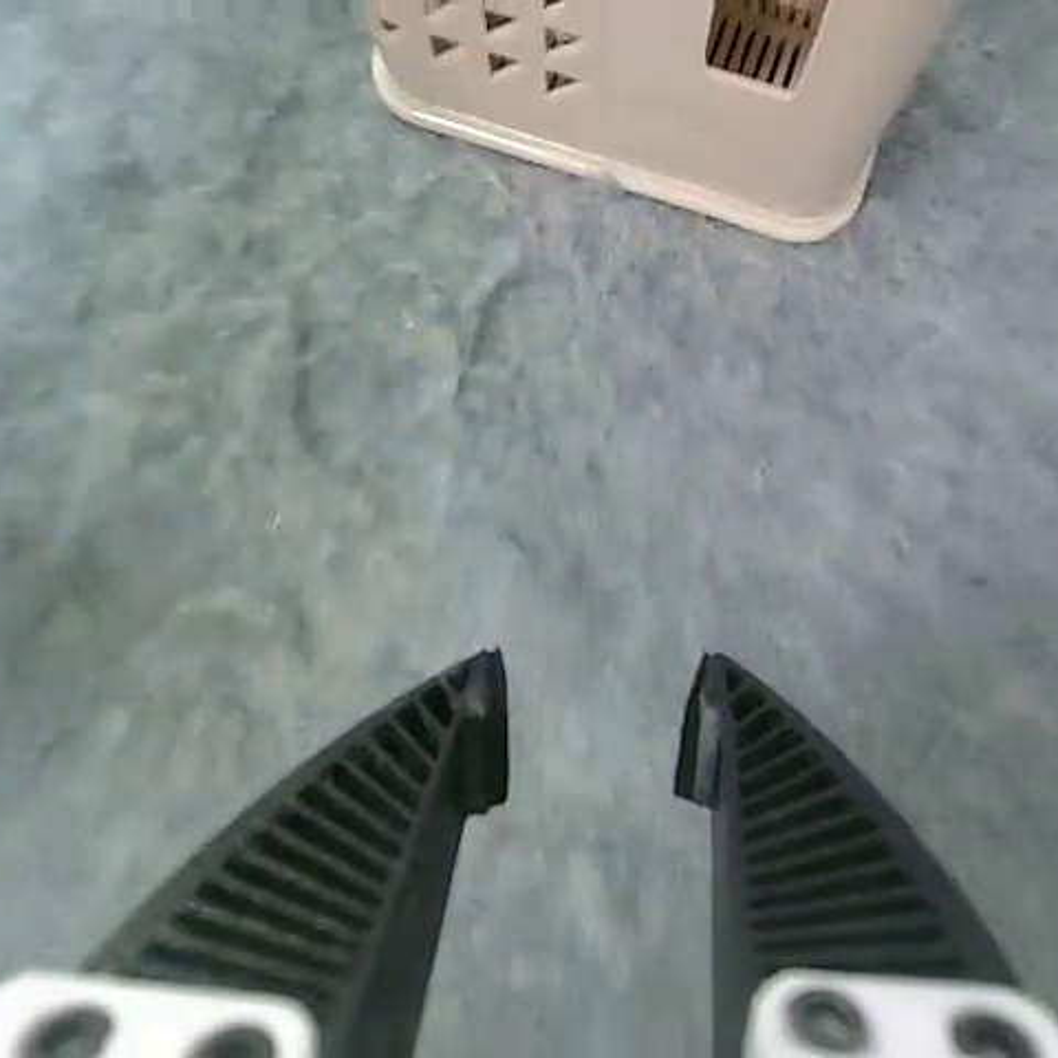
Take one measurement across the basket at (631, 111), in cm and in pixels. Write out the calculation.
Physical span ~ 12.9 cm
Edge pixels: (402, 121), (889, 121)
Span in the image = 889 - 402 = 487 px
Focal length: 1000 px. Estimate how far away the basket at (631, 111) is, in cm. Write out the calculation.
Distance from the camera = focal length * physical span / span in the image = 1000 * 12.9 / 487 = 26.5 cm
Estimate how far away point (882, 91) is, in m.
0.220
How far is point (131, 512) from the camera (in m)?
0.256
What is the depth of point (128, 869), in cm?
23.7
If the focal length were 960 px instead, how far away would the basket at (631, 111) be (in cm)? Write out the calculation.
Distance from the camera = focal length * physical span / span in the image = 960 * 12.9 / 487 = 25.4 cm
